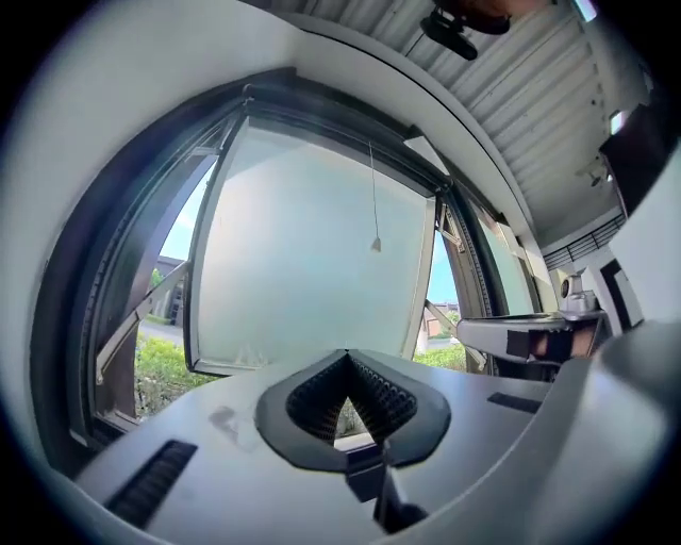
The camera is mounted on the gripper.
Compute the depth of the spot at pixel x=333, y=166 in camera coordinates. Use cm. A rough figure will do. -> 48cm.
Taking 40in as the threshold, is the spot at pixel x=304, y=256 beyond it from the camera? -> No.
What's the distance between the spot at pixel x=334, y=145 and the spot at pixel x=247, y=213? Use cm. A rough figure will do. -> 36cm.
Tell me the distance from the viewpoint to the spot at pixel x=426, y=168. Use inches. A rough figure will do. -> 20in.
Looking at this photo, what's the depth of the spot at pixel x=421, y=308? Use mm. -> 601mm.
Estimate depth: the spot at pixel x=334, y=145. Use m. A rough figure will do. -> 0.45m.
